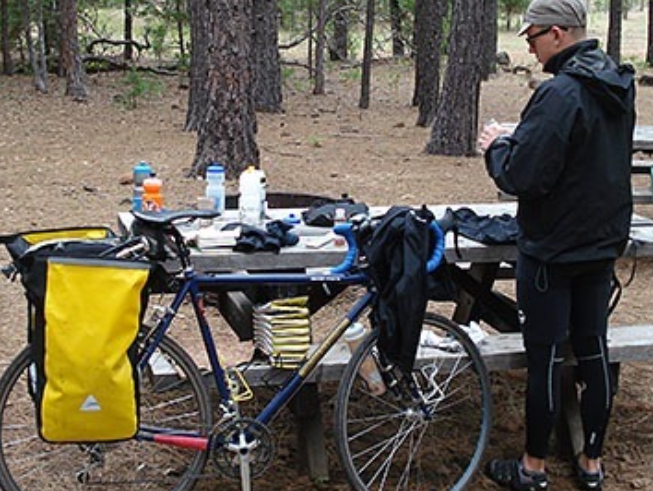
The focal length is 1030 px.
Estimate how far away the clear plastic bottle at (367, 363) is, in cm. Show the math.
Edges: (355, 323), (375, 396)
Actual size ~ 29.4 cm
Size in pixels = sqrt((375 - 355)**2 + (396 - 323)**2) = 76 px
Depth = focal length * actual size / size in pixels = 1030 * 29.4 / 76 = 398.4 cm
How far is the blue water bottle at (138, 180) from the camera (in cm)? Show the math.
Edges: (142, 160), (142, 210)
Actual size ~ 25.5 cm
Size in pixels = 210 - 160 = 50 px
Depth = focal length * actual size / size in pixels = 1030 * 25.5 / 50 = 525.3 cm
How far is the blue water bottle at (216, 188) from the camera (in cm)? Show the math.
Edges: (215, 163), (215, 211)
Actual size ~ 23.5 cm
Size in pixels = 211 - 163 = 48 px
Depth = focal length * actual size / size in pixels = 1030 * 23.5 / 48 = 504.3 cm
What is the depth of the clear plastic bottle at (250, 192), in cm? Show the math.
Edges: (252, 166), (252, 225)
Actual size ~ 27.4 cm
Size in pixels = 225 - 166 = 59 px
Depth = focal length * actual size / size in pixels = 1030 * 27.4 / 59 = 478.3 cm
